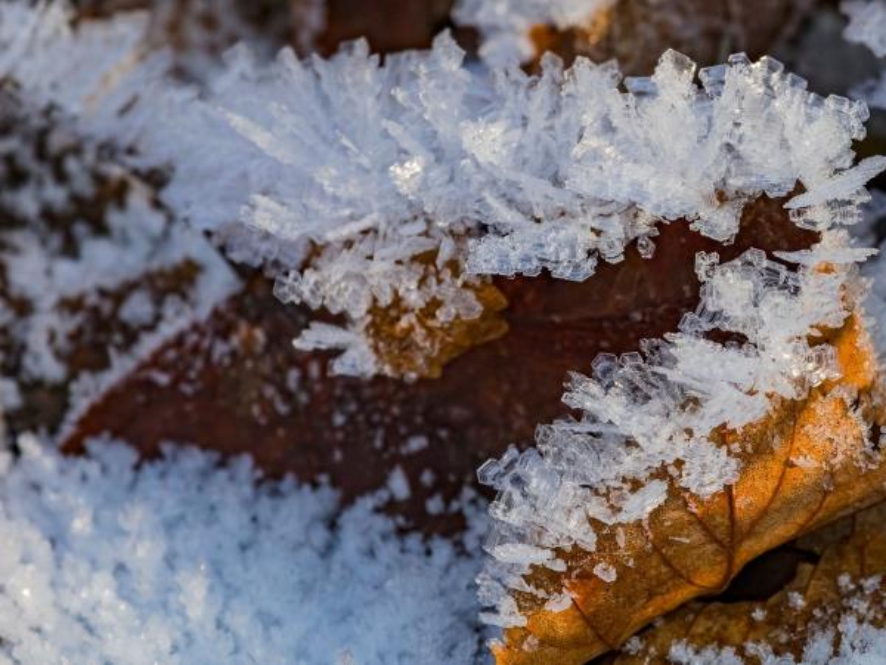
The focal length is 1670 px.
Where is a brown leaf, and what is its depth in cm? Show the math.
Pixel: (383, 413)
Edges: (70, 448), (808, 241)
Size in the image = √((808 - 70)² + (448 - 241)²) = 766 px
Actual size ≈ 6.3 cm
Depth = focal length × actual size / size in the image = 1670 × 6.3 / 766 = 13.7 cm
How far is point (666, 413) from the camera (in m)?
0.117
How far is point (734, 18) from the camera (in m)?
0.153
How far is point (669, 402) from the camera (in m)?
0.117
